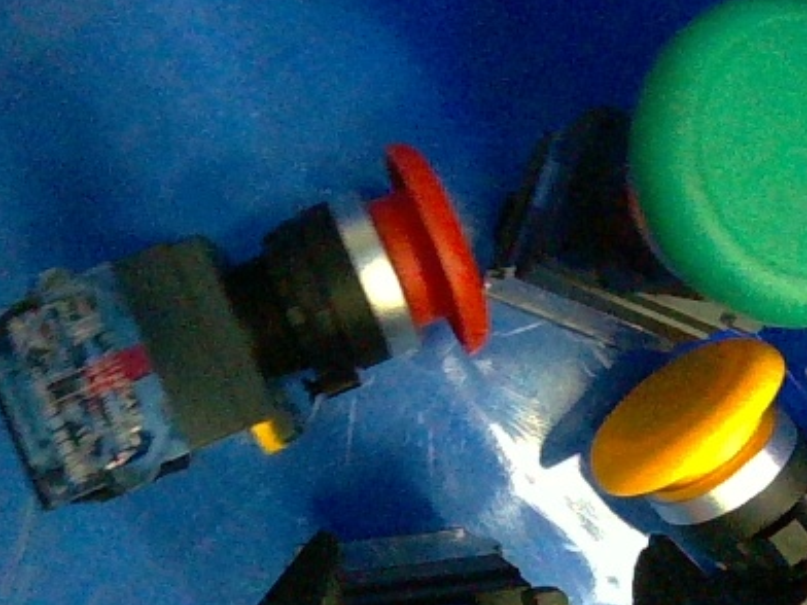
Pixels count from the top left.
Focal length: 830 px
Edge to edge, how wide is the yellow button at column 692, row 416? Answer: Around 0.036 m.
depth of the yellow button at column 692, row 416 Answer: Around 0.133 m.
